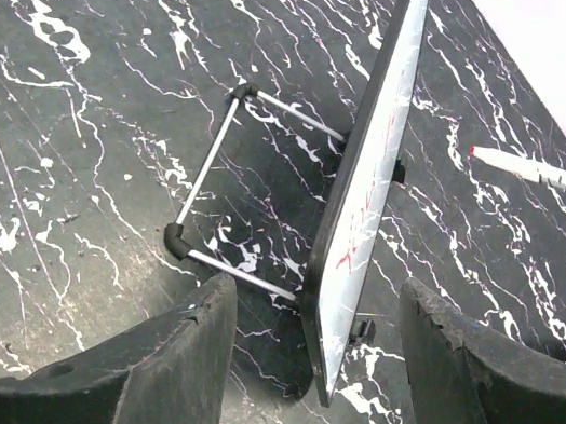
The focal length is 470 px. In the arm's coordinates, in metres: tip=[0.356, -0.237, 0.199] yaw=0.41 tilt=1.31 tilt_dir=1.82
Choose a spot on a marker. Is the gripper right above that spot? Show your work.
Marker: at (533, 171)
Where the gripper would land: (295, 294)
Offset right in the picture ≈ 0.124 m
Offset up in the picture ≈ 0.076 m
Picture right, in the arm's axes = (cos(yaw), sin(yaw)) = (cos(0.41), sin(0.41)) = (0.917, 0.399)
Picture up, in the arm's axes = (-sin(yaw), cos(yaw)) = (-0.399, 0.917)
Move = offset right × picture right + offset up × picture up = 0.124 × (0.917, 0.399) + 0.076 × (-0.399, 0.917) = (0.083, 0.119) m
Target = tip + move = (0.356, -0.237) + (0.083, 0.119) = (0.439, -0.118) m
Distance to move = √(0.083² + 0.119²) = 0.145 m
Lined up (within 0.02 m)? 0.145 ≥ 0.02, so no
